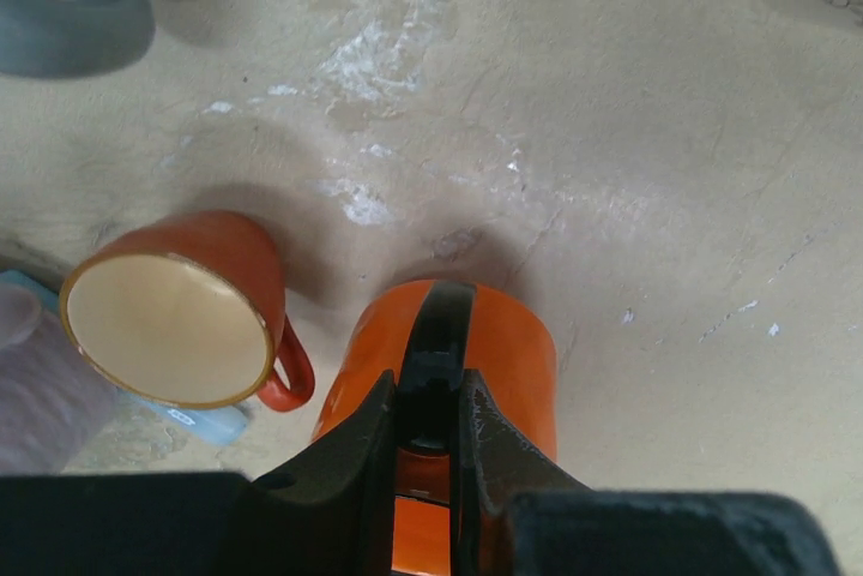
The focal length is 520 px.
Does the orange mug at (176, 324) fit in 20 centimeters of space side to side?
yes
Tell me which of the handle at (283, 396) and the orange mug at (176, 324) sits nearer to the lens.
the orange mug
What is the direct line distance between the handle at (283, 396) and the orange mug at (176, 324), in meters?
0.045 meters
